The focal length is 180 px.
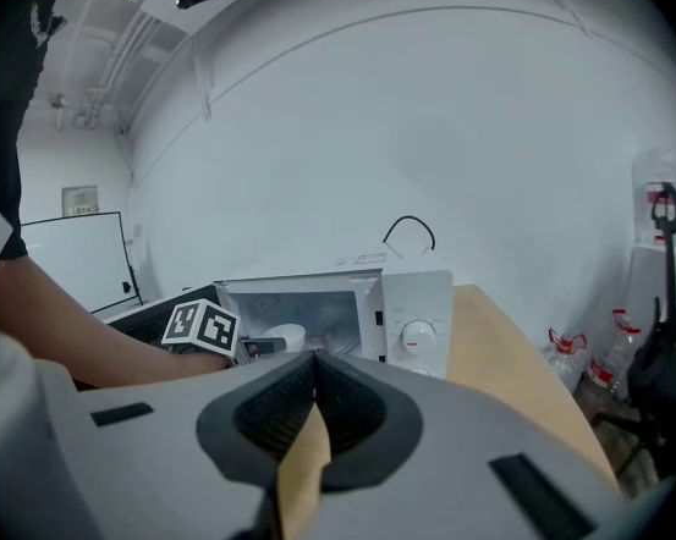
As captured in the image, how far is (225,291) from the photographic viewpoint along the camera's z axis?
33.7cm

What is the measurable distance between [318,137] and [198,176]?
2.921ft

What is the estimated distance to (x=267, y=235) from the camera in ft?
3.00

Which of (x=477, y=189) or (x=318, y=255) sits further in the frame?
(x=318, y=255)

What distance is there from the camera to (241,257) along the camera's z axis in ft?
3.31

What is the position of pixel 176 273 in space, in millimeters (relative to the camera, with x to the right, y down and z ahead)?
(-1439, 50, 1304)

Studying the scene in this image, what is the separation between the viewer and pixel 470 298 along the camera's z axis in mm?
596

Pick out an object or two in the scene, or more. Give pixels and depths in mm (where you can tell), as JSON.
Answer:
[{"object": "bowl", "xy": [297, 337]}, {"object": "microwave", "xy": [417, 312], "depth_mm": 204}]

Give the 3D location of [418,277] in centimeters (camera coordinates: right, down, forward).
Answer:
(8.7, 0.9, 19.4)

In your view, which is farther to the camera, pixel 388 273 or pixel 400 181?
pixel 400 181

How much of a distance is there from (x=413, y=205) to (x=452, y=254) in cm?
25.4

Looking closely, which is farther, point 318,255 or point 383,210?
point 318,255

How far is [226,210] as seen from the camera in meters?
0.95

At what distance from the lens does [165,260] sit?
52.25 inches

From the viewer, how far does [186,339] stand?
175 millimetres

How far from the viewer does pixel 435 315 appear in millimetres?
199

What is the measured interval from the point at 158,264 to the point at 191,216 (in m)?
0.93

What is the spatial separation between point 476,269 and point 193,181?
5.600 ft
